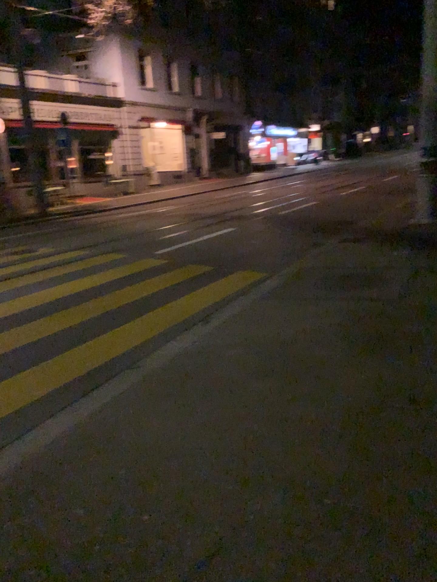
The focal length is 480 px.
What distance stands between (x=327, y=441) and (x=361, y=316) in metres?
2.34

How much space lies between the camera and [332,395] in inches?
132

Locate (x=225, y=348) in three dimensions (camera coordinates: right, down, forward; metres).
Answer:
(0.07, 0.59, 4.51)

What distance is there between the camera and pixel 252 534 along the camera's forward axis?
2.12 m

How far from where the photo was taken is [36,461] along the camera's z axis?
293cm

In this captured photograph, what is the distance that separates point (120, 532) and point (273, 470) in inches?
32.9

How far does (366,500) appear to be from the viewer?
7.49 ft

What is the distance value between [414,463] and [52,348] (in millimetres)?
3524

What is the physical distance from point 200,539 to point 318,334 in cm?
272

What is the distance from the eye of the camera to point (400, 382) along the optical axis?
3.46 metres

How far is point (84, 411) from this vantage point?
3.55m

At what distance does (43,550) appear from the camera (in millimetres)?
2141

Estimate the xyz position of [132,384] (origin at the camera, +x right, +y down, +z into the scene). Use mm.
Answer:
(-696, 811, 3941)

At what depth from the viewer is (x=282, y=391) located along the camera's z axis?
3.51 m

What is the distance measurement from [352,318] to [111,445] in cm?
283

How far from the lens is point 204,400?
3.51 m

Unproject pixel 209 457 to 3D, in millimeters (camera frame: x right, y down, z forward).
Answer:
(-47, 990, 2779)
